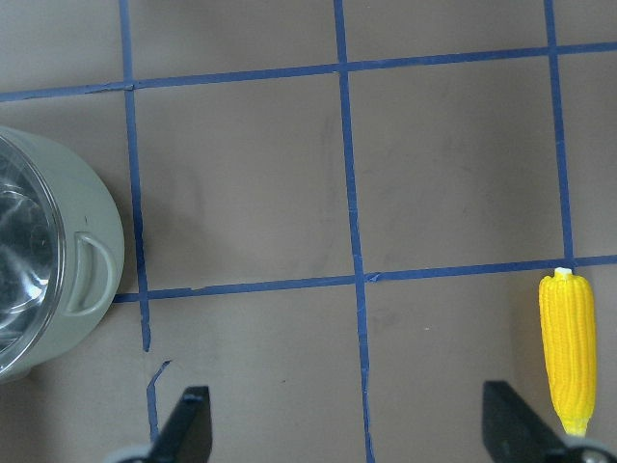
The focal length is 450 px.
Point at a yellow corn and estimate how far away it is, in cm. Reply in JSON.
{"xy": [566, 296], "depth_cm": 46.1}
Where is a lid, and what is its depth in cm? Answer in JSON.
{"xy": [31, 226], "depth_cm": 44.3}
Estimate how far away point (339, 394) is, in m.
0.50
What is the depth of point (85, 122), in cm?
50.5
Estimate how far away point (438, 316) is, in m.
0.50
